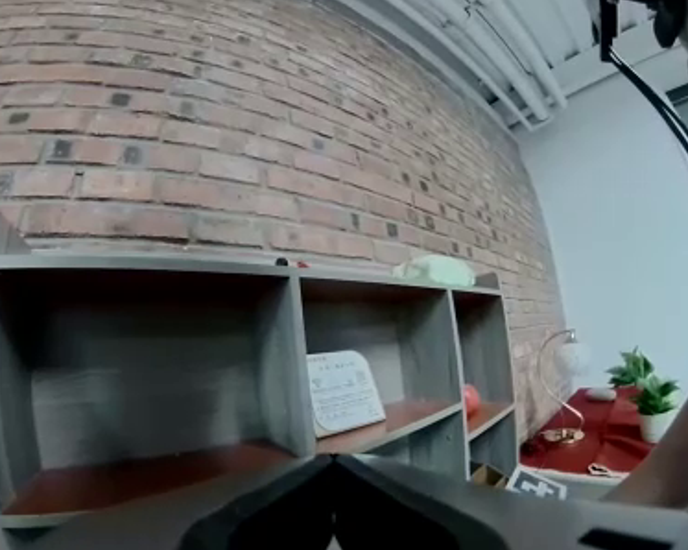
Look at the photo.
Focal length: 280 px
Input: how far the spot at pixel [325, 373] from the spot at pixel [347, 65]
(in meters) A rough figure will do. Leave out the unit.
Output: 0.91
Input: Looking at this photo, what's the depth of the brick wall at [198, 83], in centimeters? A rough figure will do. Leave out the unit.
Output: 47
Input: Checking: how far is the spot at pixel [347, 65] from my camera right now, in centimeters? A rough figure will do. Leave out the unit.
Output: 80
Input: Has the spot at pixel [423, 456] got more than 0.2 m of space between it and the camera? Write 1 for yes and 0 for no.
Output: 1
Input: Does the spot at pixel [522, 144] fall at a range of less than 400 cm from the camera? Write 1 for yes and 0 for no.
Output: 1
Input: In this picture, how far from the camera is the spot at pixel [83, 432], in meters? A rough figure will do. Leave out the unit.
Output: 0.22
